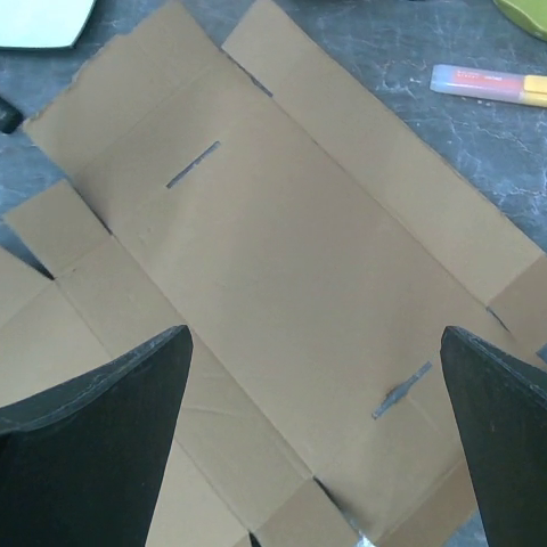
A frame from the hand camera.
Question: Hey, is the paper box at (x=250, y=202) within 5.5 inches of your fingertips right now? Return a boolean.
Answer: False

